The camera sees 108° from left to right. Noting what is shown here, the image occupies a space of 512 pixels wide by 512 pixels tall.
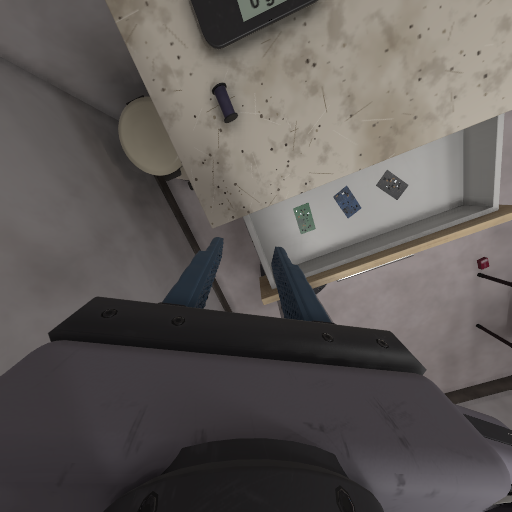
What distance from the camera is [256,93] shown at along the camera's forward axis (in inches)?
10.94

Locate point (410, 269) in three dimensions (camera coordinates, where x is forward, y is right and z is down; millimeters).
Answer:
(1275, 1075, 94)

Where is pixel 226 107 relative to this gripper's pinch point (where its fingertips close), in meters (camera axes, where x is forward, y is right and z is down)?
(0.058, -0.034, -0.211)

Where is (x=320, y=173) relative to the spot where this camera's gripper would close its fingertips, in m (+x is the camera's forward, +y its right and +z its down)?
(0.109, 0.120, -0.138)

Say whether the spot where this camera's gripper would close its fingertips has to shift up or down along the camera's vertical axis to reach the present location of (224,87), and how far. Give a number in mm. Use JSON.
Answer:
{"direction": "up", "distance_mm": 235}

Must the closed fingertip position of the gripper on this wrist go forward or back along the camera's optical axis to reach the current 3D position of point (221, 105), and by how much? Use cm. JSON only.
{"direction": "forward", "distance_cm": 5.9}

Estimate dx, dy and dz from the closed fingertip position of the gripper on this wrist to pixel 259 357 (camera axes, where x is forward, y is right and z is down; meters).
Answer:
(-0.146, 0.010, 0.039)

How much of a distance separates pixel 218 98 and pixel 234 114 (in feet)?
0.099

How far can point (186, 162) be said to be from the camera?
12.04 inches

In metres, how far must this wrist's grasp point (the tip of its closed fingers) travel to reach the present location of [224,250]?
1.004

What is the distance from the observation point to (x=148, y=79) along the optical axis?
26.9 centimetres

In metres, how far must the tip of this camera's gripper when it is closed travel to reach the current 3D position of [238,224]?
0.956

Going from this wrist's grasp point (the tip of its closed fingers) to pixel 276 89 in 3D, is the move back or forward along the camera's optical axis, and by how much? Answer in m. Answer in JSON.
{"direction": "forward", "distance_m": 0.069}

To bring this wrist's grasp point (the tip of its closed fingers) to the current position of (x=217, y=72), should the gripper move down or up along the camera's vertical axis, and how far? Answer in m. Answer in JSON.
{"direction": "up", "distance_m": 0.264}

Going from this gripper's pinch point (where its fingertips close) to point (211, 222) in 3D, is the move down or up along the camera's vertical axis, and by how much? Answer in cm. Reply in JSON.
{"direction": "up", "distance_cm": 5.7}

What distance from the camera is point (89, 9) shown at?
41.6 centimetres

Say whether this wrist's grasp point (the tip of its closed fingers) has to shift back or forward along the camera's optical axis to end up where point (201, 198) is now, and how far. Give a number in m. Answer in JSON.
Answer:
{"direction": "forward", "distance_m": 0.117}

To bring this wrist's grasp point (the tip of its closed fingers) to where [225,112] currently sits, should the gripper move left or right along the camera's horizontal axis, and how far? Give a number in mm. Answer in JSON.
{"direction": "left", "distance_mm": 36}

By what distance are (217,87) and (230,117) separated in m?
0.038
